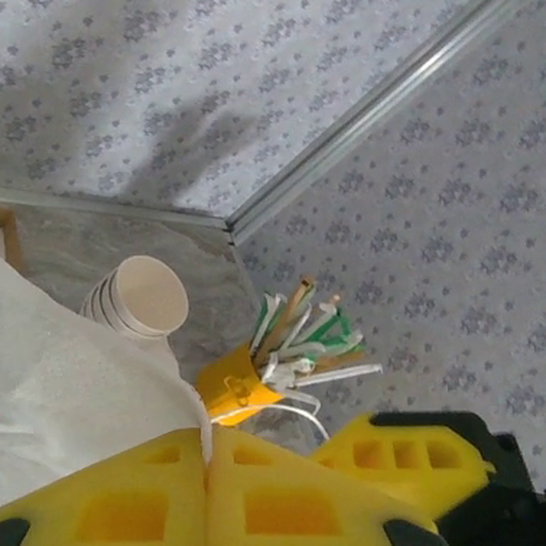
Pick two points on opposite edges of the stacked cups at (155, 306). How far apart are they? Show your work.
Physical size ≈ 9.4 cm
Edge pixels: (104, 278), (183, 322)
Size in pixels = √((183 - 104)² + (322 - 278)²) = 90 px
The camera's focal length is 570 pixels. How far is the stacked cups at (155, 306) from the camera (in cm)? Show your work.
Distance = focal length × physical size / size in pixels = 570 × 9.4 / 90 = 59.5 cm
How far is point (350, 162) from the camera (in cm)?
94.9
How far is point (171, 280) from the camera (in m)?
0.618
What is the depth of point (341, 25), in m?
0.744
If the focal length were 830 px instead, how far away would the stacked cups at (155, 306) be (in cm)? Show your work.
Distance = focal length × physical size / size in pixels = 830 × 9.4 / 90 = 86.7 cm
